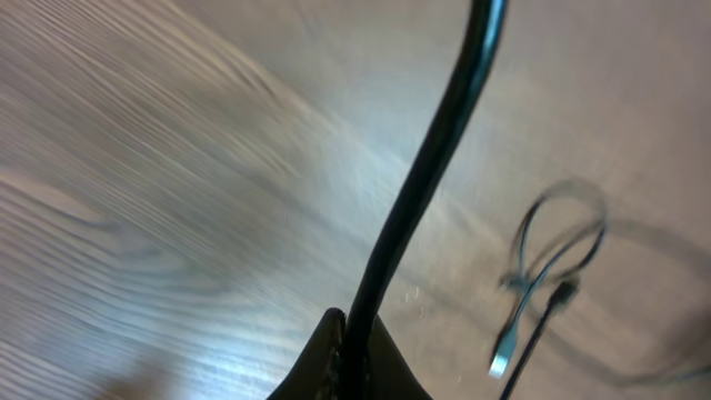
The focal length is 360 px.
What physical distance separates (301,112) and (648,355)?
1.393ft

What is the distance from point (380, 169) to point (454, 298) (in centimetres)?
13.7

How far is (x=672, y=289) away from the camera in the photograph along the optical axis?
36.6 centimetres

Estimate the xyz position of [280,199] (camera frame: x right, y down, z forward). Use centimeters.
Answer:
(-6.1, -0.1, 29.2)

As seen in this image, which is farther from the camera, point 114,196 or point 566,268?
point 566,268

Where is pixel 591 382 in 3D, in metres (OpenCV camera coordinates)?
(0.240, 0.185, 0.364)

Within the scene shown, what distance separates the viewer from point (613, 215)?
344mm

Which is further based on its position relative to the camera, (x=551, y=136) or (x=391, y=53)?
(x=551, y=136)

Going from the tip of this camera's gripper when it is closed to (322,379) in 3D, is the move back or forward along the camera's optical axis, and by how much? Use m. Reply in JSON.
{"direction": "back", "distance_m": 0.035}

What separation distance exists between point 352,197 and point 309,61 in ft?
0.370

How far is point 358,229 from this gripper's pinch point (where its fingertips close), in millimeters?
210

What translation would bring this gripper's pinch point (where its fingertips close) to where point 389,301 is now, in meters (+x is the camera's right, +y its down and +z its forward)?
(0.030, 0.055, 0.223)

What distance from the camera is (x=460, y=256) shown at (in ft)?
1.061

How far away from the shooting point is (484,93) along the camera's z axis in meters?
0.309

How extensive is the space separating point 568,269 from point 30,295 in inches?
17.90

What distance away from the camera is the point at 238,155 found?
0.926 ft

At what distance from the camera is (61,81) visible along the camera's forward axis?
256 mm

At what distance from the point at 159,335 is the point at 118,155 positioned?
0.145m

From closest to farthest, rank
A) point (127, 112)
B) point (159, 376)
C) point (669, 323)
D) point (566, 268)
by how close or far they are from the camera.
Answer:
point (127, 112) → point (159, 376) → point (566, 268) → point (669, 323)

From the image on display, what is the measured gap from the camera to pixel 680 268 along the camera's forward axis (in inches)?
14.35

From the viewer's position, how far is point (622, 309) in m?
0.359

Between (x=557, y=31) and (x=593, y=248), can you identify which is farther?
(x=593, y=248)

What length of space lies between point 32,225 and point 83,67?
12.2cm

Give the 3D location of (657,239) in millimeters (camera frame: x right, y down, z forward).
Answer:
(299, 38, 356)

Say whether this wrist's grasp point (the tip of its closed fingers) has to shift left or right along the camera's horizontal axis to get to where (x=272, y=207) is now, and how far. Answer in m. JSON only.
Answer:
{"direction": "left", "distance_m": 0.067}

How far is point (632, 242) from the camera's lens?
13.84 inches

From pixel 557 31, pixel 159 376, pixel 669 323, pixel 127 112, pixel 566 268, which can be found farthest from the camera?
pixel 669 323
